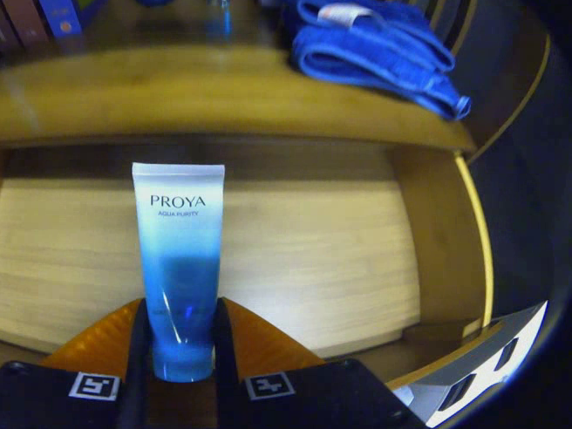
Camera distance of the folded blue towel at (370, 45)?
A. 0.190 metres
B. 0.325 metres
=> A
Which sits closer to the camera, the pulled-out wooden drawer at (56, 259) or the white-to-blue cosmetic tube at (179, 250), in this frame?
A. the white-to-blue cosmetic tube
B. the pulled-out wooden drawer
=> A
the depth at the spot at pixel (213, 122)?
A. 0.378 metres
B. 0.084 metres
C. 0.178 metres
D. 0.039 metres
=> C
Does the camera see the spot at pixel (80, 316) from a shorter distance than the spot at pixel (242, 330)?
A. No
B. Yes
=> A
